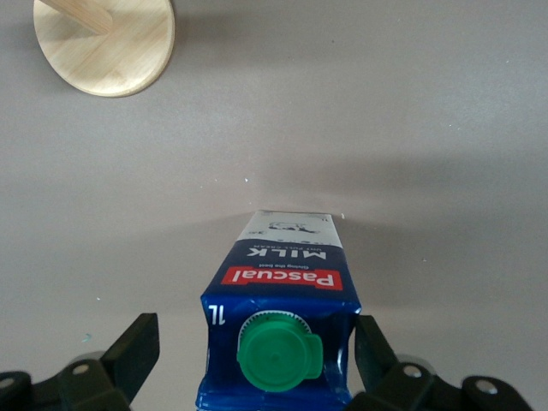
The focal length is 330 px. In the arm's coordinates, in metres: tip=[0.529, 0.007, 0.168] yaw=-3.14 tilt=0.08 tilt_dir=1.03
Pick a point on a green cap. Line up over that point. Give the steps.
Green cap: at (280, 354)
Where the gripper would land: (255, 334)
Gap right in the picture ~ 0.013 m
Gap up in the picture ~ 0.006 m, after correcting for the viewing angle (in raw pixels, the point is below the landing spot)
Picture right, in the arm's axes = (cos(yaw), sin(yaw)) = (cos(-3.14), sin(-3.14)) = (-1.000, -0.002)
Picture up, in the arm's axes = (-sin(yaw), cos(yaw)) = (0.002, -1.000)
Move = gap right * picture right + gap up * picture up = 0.013 * (-1.000, -0.002) + 0.006 * (0.002, -1.000) = (-0.013, -0.006) m
Target = tip + move = (0.529, 0.007) + (-0.013, -0.006) = (0.516, 0.001) m
Length of the move = sqrt((-0.013)**2 + (-0.006)**2) = 0.014 m
Lined up before the move (within 0.02 m)? 0.014 < 0.02, so yes
